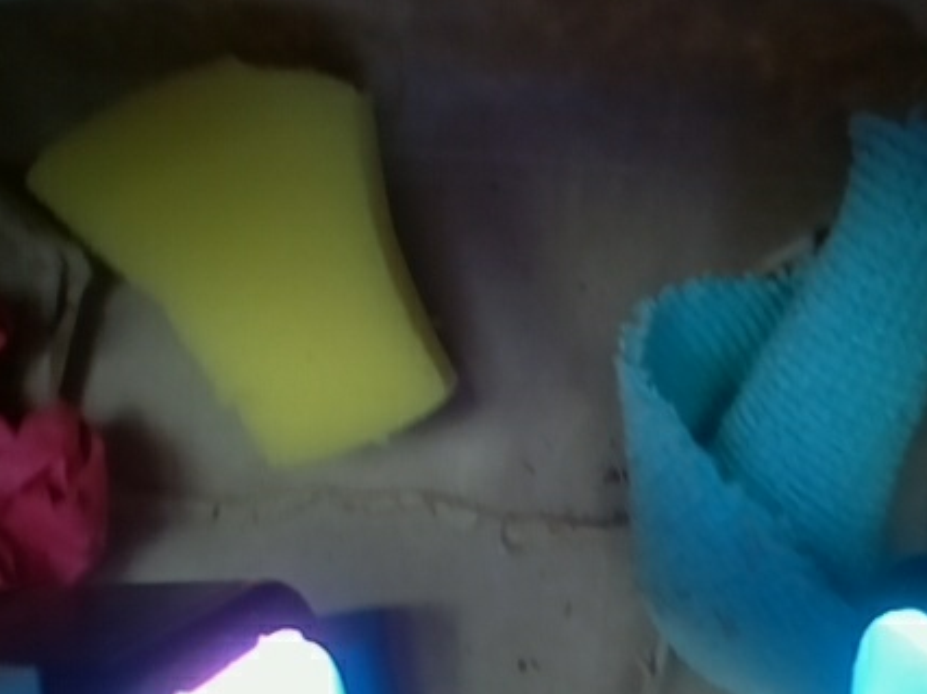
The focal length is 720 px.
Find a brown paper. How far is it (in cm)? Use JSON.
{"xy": [46, 288], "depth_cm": 10.8}
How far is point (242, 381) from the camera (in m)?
0.10
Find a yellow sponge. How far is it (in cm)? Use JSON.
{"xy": [251, 253], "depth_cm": 9.4}
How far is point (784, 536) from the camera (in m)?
0.08
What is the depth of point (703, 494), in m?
0.09
